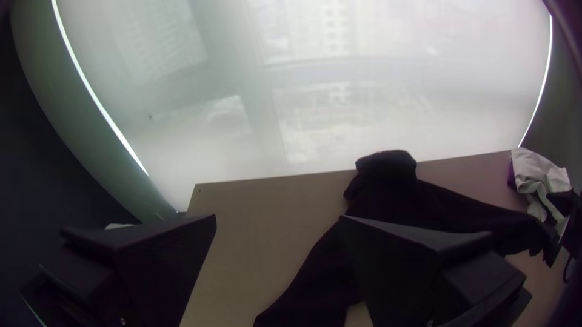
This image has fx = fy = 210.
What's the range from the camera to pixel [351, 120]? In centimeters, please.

56.8 cm

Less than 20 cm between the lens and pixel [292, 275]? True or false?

false

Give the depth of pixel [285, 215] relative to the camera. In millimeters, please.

459 mm

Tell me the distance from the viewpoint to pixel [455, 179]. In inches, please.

15.8 in

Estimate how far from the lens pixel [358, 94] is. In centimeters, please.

51.0 cm

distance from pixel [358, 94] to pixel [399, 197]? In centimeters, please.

28.9 cm

